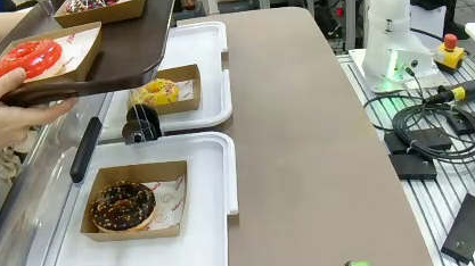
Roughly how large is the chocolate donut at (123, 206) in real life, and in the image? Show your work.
Real span: about 9.1 cm
Edge pixels: (92, 206), (154, 206)
Span in pixels = 154 - 92 = 62 px
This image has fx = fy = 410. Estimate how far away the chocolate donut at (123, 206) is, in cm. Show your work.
Distance from the camera = focal length * real span / span in pixels = 410 * 9.1 / 62 = 60.2 cm
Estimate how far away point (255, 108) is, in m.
0.750
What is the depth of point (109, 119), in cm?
76.4
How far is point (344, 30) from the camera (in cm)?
256.3
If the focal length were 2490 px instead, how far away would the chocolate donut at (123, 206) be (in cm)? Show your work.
Distance from the camera = focal length * real span / span in pixels = 2490 * 9.1 / 62 = 365.5 cm
